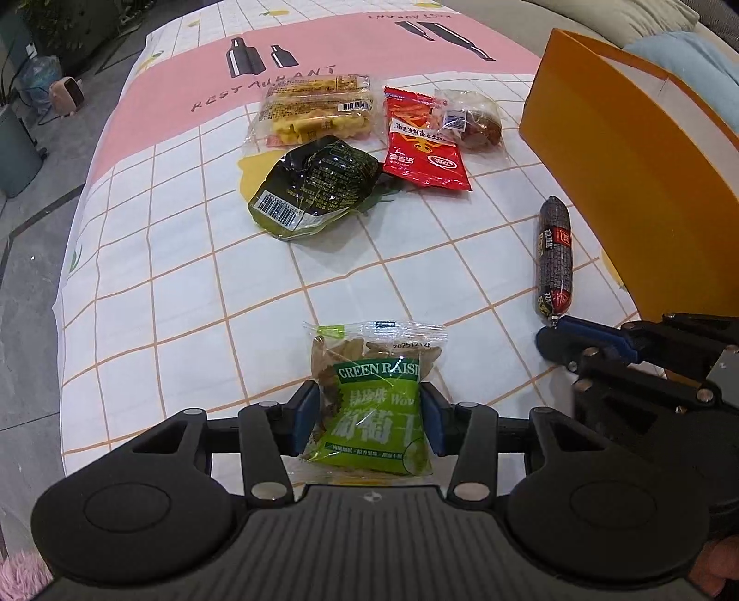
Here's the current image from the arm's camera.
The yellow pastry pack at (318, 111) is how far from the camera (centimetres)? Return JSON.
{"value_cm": 23.0}
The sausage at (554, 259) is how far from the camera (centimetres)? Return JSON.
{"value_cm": 18.5}
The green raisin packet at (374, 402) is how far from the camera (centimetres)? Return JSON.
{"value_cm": 13.5}
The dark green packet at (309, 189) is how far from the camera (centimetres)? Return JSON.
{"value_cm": 20.2}
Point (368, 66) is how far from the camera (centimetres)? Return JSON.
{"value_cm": 32.0}
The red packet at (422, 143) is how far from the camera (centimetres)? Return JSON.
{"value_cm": 23.4}
